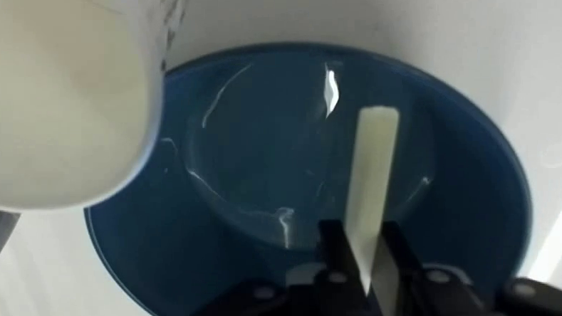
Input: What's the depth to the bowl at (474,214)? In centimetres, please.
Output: 22.2 cm.
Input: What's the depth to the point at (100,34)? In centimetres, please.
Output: 21.6 cm.
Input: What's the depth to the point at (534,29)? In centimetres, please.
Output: 21.7 cm.
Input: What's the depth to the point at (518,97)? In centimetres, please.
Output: 23.6 cm.
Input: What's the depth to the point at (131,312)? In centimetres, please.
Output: 37.9 cm.
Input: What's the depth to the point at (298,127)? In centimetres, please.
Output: 25.3 cm.
